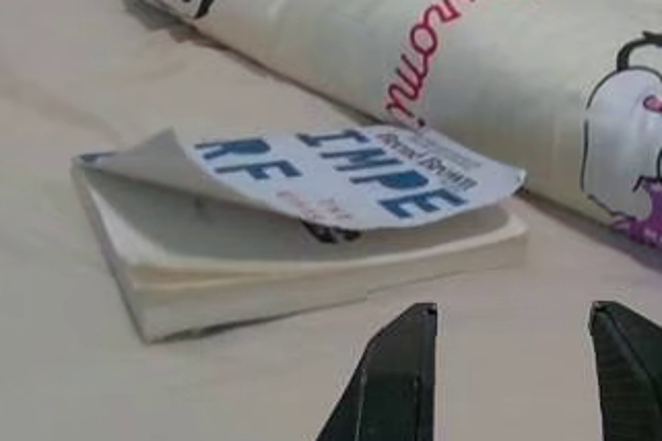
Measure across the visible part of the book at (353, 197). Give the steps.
Actual size ≈ 20.3 cm
Opposite edges: (101, 249), (498, 168)
Apparent size = √((498 − 101)² + (249 − 168)²) = 405 px
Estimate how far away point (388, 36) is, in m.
0.523
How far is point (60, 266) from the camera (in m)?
0.377
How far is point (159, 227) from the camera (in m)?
0.389
